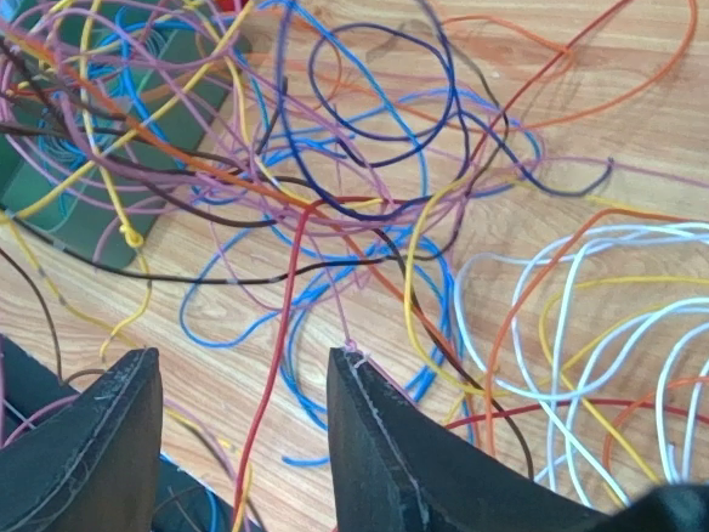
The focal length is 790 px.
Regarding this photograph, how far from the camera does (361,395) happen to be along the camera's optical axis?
0.115m

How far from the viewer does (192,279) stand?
1.472ft

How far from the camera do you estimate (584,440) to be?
308mm

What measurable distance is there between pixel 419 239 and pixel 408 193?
29mm

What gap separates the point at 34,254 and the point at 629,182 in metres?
0.395

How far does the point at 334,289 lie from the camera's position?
0.396 meters

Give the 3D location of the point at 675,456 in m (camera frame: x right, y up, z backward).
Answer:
(0.112, -0.067, -0.292)

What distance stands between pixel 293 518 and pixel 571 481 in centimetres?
12.2

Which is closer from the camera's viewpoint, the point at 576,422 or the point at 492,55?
the point at 576,422

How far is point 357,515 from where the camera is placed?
0.340 feet

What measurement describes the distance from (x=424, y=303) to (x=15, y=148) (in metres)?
0.389

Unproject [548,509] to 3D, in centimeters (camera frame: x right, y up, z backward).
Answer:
(1.8, -2.3, -7.6)

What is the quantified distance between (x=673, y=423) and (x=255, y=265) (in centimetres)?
22.2

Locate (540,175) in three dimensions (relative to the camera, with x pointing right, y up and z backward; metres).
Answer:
(0.083, 0.041, -0.372)

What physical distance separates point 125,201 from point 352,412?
0.393 m

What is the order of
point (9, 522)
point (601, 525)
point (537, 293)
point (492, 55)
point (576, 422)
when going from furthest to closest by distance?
point (492, 55), point (537, 293), point (576, 422), point (9, 522), point (601, 525)

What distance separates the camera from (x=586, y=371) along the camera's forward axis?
1.048 feet

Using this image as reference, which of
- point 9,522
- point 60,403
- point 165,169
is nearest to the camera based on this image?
point 9,522

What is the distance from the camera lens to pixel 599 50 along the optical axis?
388 mm

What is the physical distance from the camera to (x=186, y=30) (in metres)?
0.469

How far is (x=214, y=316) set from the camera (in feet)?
1.404

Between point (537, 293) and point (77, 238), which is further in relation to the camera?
point (77, 238)

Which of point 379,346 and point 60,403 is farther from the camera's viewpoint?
point 60,403
